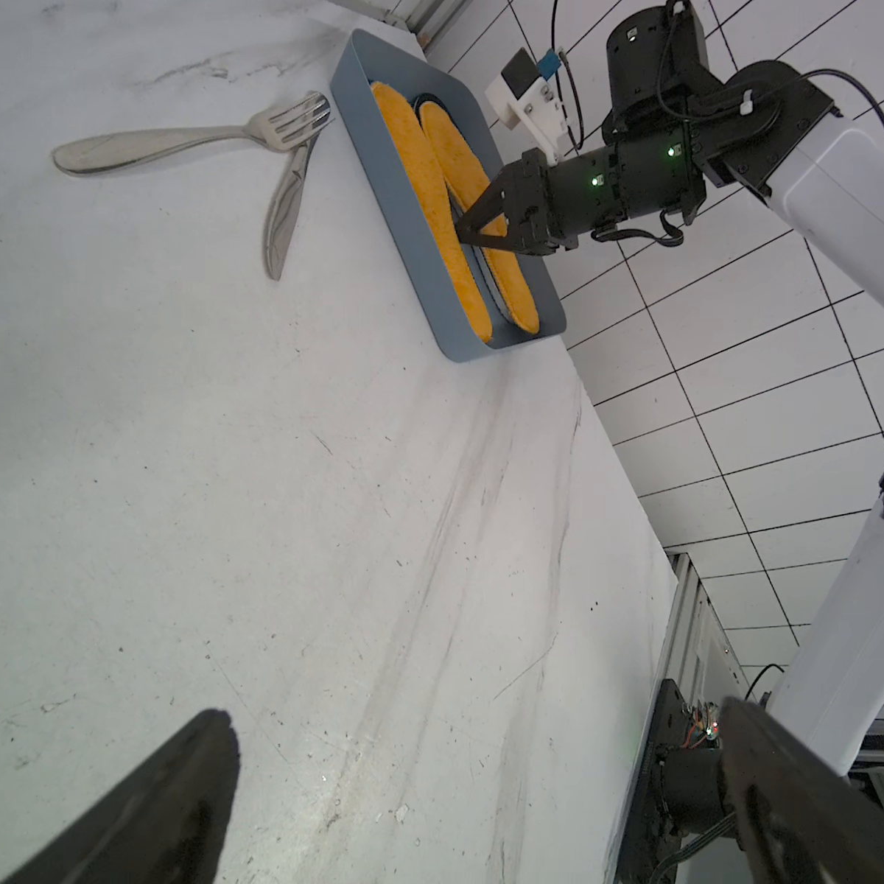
Prompt: Should the TCP slide left or right to align with the metal utensil at (281,127)?
Response: left

Prompt: Measured only along the gripper's pointing direction, how far away from the fingertips is the metal utensil at (281,127) (mm)? Number only.
Response: 354

